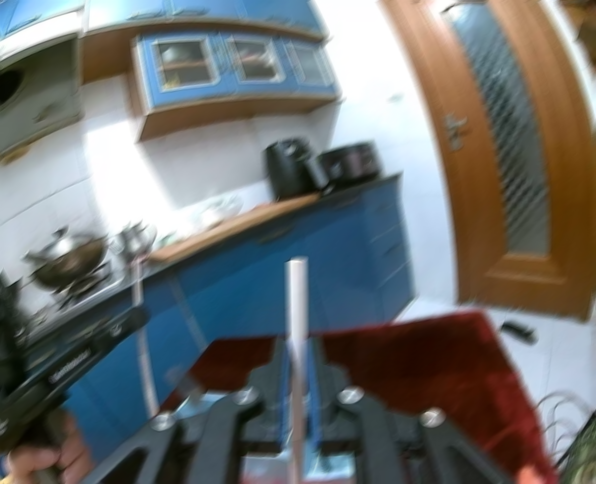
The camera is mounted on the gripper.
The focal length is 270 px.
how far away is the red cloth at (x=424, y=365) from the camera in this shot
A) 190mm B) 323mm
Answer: B)
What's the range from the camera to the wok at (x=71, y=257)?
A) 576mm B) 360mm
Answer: A)
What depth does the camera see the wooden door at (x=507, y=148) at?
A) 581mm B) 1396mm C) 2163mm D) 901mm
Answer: D)
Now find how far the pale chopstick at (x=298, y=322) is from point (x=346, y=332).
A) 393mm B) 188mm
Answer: A)
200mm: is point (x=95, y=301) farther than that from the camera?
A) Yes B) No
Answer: A)
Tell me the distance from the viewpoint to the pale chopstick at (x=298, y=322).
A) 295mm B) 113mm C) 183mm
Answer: B)
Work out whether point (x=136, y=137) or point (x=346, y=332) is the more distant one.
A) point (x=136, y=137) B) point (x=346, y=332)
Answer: A)
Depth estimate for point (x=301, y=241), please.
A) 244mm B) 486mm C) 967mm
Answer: C)
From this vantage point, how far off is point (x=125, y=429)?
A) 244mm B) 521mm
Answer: B)
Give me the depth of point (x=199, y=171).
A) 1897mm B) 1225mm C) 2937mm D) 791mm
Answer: B)
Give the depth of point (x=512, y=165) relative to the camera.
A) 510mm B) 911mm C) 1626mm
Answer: B)
